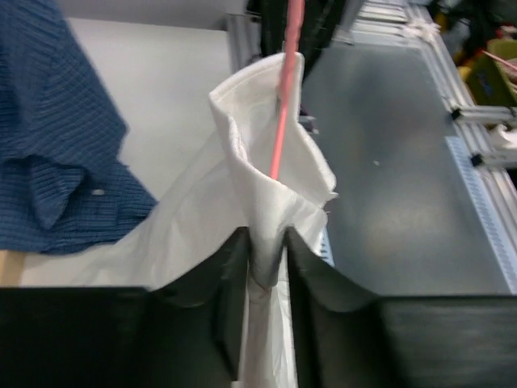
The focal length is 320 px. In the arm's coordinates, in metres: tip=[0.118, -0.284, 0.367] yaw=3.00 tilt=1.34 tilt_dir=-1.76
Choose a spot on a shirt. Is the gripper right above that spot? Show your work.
Shirt: at (243, 186)
Going straight down, the gripper lands at: (264, 235)
Offset right in the image ≈ -0.013 m
Offset up in the image ≈ 0.015 m
Image right, in the arm's axes = (cos(yaw), sin(yaw)) = (cos(3.00), sin(3.00)) = (-0.990, 0.141)
Image up, in the arm's axes = (-sin(yaw), cos(yaw)) = (-0.141, -0.990)
Move = offset right * image right + offset up * image up = -0.013 * (-0.990, 0.141) + 0.015 * (-0.141, -0.990) = (0.011, -0.017) m
New position = tip + move = (0.118, -0.284) + (0.011, -0.017) = (0.129, -0.301) m
Distance to move = sqrt(0.011^2 + (-0.017)^2) = 0.02025 m
Lined up (within 0.02 m)? 0.02025 >= 0.02, so no
